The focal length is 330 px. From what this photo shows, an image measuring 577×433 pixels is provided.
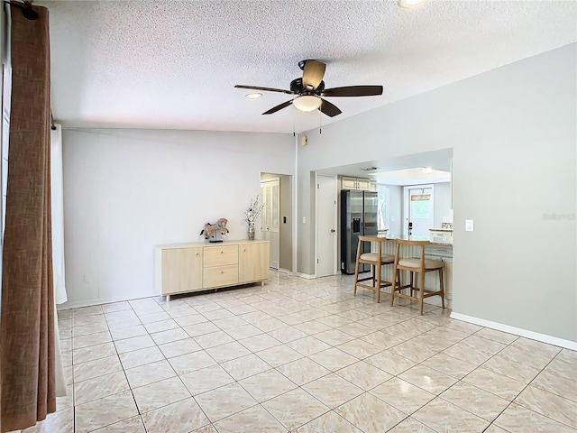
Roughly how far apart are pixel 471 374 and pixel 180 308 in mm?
3389

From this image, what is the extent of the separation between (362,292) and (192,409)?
11.6ft

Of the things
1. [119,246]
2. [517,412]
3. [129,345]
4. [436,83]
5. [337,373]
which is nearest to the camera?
[517,412]

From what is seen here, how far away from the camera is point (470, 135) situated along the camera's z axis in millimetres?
3754

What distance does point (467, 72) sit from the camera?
3.50 metres

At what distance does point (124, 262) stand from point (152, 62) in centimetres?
320

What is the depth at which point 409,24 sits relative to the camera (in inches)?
92.8

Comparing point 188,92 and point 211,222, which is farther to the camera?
point 211,222

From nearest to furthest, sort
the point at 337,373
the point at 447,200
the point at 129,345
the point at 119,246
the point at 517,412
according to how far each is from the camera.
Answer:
the point at 517,412 < the point at 337,373 < the point at 129,345 < the point at 119,246 < the point at 447,200

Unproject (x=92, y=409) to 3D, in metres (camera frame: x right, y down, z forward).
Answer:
(-1.28, 1.25, 2.13)

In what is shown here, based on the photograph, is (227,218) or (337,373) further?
(227,218)

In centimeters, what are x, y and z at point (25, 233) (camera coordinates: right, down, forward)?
(-115, 7, 143)

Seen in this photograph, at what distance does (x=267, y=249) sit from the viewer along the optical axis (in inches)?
222

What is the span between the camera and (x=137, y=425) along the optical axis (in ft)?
6.46

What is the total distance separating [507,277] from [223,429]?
10.4 feet

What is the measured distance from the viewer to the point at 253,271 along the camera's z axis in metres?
5.51

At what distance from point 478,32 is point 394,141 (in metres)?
1.99

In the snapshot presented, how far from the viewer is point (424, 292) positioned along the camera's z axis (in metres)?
4.37

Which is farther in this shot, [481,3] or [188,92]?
[188,92]

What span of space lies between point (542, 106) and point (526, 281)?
174 cm

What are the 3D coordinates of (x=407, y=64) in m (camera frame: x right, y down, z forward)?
(1.13, -1.44, 3.12)

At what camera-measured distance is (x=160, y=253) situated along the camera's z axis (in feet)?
15.3

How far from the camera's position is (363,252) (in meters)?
6.48
